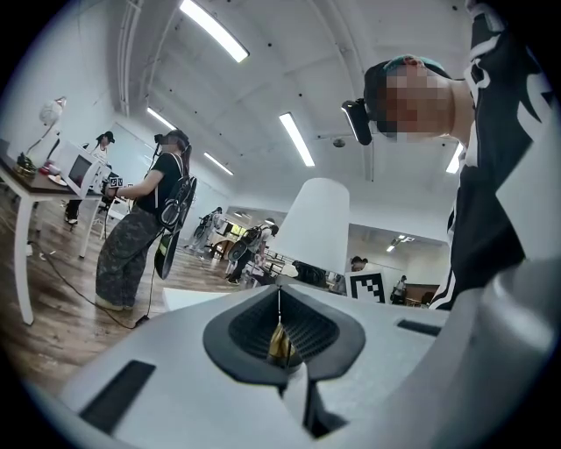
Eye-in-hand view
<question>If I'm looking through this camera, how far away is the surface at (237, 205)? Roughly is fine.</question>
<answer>About 5.43 m from the camera.</answer>
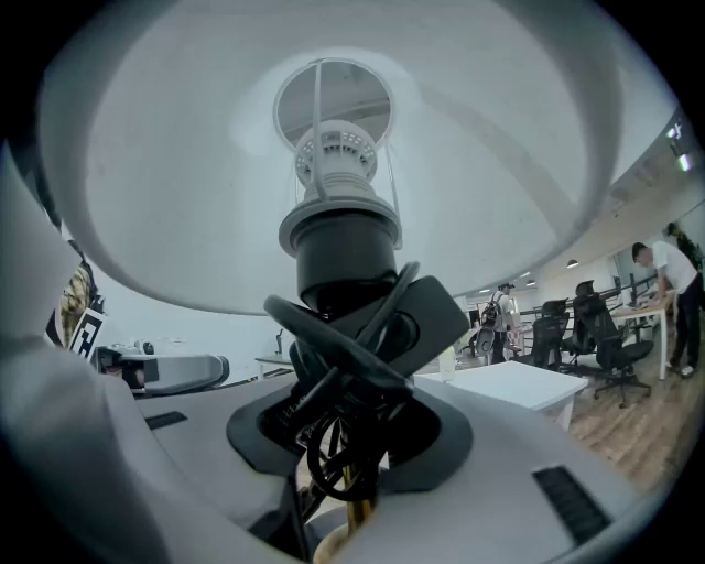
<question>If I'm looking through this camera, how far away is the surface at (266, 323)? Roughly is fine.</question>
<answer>About 3.42 m from the camera.</answer>
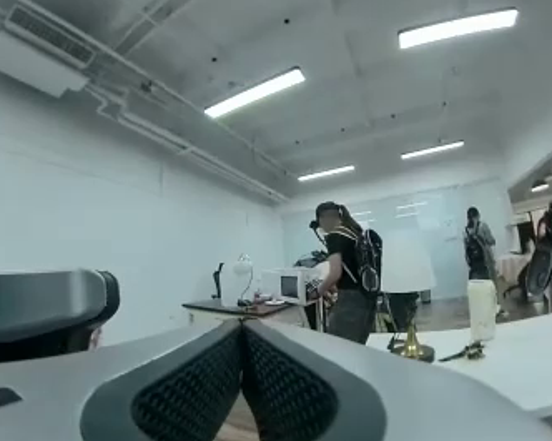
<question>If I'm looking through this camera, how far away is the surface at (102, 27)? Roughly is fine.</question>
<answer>About 1.69 m from the camera.</answer>
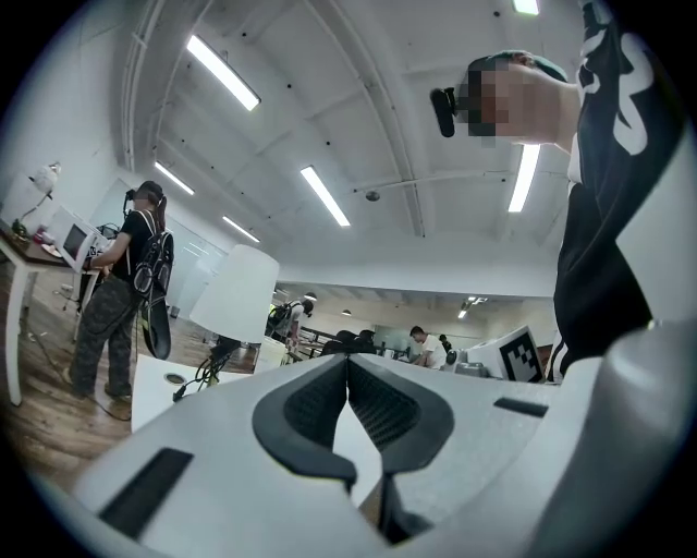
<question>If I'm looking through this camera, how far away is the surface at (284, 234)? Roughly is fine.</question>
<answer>About 5.16 m from the camera.</answer>
